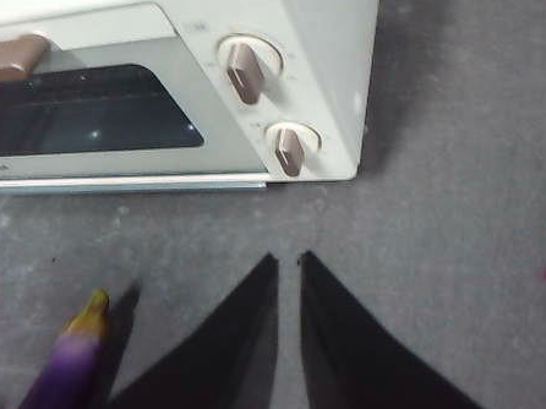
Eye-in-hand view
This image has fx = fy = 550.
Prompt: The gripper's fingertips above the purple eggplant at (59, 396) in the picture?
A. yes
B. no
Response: A

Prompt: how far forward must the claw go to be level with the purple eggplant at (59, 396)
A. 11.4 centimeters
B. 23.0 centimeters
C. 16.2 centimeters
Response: C

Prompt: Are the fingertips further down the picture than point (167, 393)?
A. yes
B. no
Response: B

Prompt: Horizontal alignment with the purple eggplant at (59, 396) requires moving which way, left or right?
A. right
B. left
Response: B

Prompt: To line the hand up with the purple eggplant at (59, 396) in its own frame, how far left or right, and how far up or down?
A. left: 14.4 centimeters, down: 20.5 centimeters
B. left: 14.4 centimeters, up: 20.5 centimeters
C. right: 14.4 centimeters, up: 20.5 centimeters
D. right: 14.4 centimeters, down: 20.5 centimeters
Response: A

